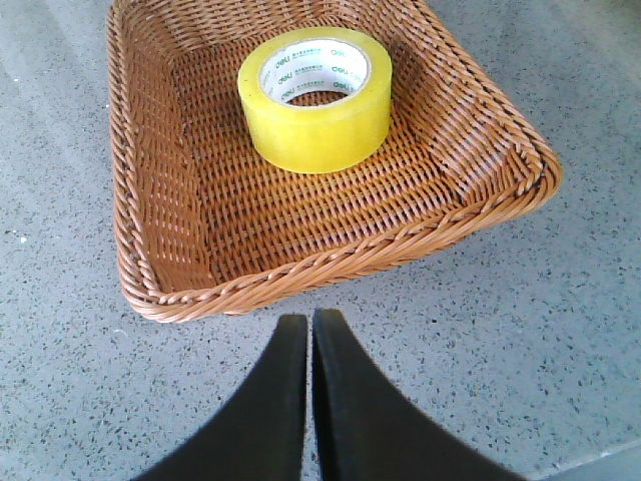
Say the depth of the surface at x=362, y=108. [m]
0.319 m.
How much is the distance from the surface at x=60, y=334 to the surface at x=3, y=81 in m?
0.308 m.
Find the distance between the surface at x=3, y=81 and the camera. [m]
0.485 m.
What distance separates the surface at x=493, y=159 from the camera in m?
0.302 m.
From the camera, how far is the surface at x=364, y=205 in m?
0.330 m.
